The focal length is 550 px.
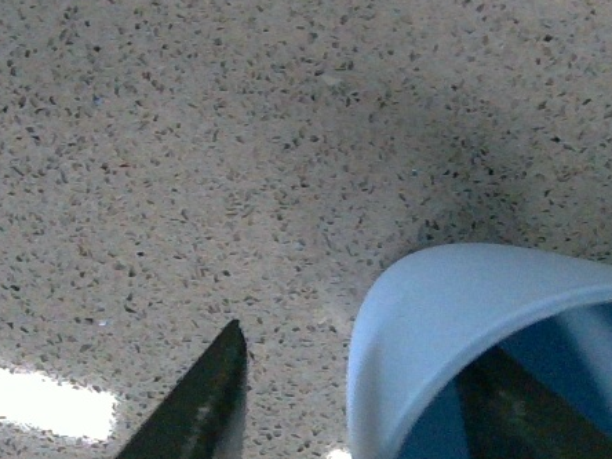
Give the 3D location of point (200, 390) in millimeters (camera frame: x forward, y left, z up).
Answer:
(78, 15, -23)

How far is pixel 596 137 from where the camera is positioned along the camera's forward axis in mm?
179

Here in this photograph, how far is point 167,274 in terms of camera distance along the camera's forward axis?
178mm

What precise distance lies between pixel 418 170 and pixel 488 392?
105 millimetres

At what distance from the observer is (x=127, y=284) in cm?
17.8

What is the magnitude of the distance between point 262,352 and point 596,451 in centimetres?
12.4

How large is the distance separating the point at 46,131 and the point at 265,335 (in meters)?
0.096

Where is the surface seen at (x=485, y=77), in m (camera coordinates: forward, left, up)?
(0.176, -0.057, 0.048)

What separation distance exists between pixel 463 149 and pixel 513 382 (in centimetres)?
11.0

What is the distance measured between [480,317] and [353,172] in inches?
3.86

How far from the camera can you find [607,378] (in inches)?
5.53

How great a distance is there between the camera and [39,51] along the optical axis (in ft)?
0.556

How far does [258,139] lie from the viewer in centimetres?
17.5

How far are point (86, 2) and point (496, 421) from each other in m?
0.164

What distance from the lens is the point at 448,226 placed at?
180mm

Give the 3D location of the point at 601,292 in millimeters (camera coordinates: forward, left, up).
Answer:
(80, -42, -9)

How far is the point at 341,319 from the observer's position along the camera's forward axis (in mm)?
181

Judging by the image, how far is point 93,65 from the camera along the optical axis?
171 millimetres
